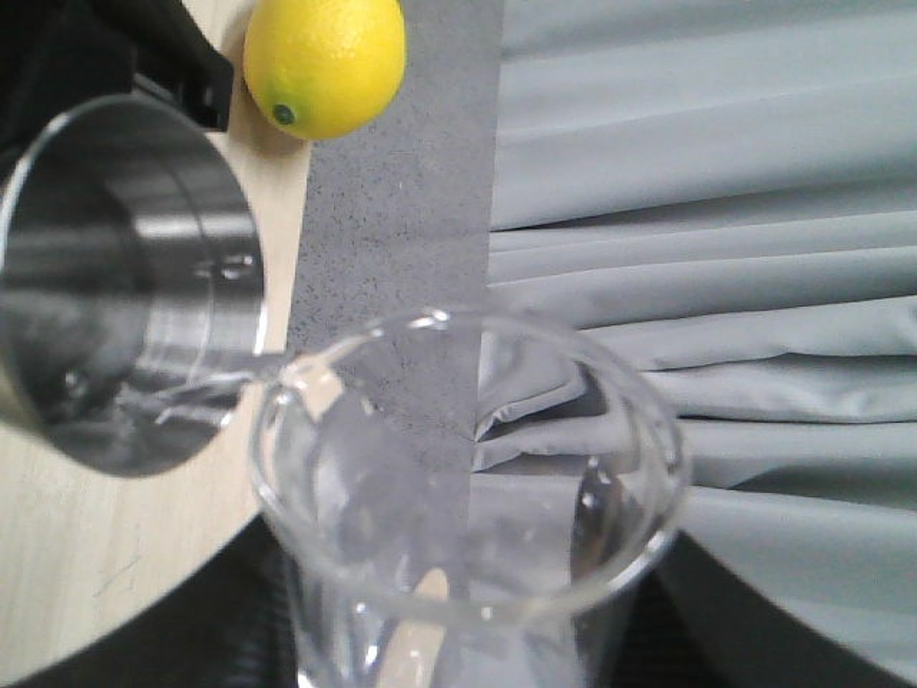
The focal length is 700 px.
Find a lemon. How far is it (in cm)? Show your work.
Pixel: (323, 63)
Edges: (244, 69), (403, 69)
Apparent size = 403 - 244 = 159 px
True size ≈ 6.6 cm
Depth = focal length × true size / apparent size = 700 × 6.6 / 159 = 29.1 cm
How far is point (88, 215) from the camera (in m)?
0.132
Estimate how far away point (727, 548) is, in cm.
53.7
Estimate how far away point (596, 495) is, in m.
0.107
